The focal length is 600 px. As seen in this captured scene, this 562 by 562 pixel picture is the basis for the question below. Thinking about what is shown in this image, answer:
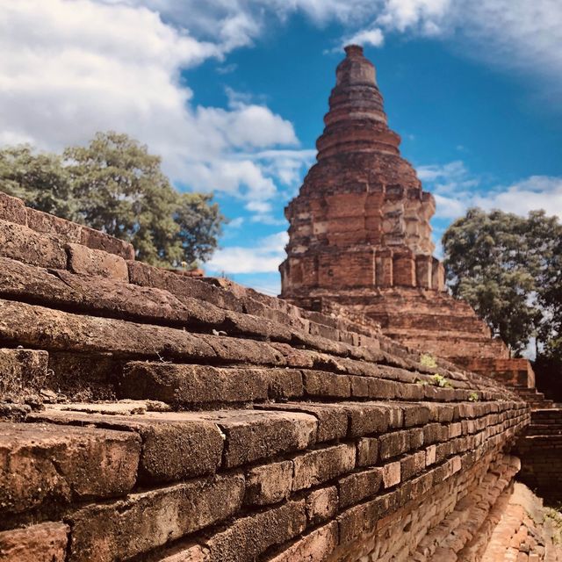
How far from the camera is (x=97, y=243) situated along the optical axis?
10.0 ft

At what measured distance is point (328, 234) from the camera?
73.7ft

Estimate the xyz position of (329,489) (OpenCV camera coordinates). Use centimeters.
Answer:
(23, 96, 277)

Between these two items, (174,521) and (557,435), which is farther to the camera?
(557,435)

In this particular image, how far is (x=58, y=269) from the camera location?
2.51 meters

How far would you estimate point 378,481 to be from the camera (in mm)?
3400

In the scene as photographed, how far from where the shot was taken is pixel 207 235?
2920cm

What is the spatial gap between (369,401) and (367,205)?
1864 cm

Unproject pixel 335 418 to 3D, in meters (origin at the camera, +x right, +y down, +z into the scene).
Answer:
(0.26, 0.66, 2.89)

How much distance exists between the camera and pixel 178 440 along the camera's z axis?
1773mm

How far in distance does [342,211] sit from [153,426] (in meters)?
21.0

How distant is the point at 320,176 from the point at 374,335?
17.1m

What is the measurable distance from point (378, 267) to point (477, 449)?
14389 mm

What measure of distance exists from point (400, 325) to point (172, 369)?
1714cm

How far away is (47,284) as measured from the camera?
7.39 ft

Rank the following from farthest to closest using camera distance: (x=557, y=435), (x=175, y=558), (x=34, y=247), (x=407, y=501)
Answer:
(x=557, y=435) → (x=407, y=501) → (x=34, y=247) → (x=175, y=558)

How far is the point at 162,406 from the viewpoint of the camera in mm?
2223

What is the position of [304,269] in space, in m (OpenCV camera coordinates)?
(0.85, -0.43, 22.00)

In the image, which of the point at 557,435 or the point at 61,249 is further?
the point at 557,435

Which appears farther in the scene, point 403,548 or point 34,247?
point 403,548

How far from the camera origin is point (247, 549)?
2057 mm

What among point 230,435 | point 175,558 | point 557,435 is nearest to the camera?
point 175,558

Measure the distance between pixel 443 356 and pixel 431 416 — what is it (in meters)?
13.7
